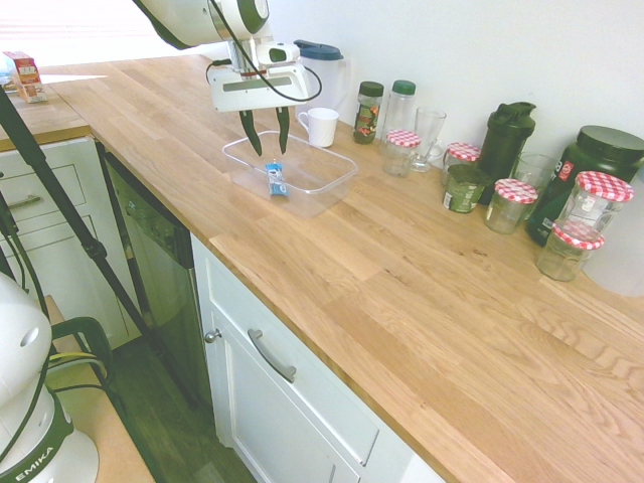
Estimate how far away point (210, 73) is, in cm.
77.6
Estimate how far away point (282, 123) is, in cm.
79.2
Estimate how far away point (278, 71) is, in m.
0.732
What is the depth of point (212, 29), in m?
0.617
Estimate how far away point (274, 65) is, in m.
0.722
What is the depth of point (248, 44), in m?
0.698
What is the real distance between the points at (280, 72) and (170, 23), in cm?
20.3
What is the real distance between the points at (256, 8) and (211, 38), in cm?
8.8
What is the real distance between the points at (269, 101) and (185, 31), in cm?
19.4
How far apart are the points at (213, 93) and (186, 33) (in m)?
0.160
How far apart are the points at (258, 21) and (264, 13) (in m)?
0.028
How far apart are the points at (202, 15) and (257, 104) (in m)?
0.198
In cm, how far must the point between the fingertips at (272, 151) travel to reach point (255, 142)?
4.1
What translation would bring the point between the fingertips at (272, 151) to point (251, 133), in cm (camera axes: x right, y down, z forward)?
-4.1, -3.2, -2.4
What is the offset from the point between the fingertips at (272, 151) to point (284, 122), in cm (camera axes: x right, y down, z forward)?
3.1, -4.8, -5.0
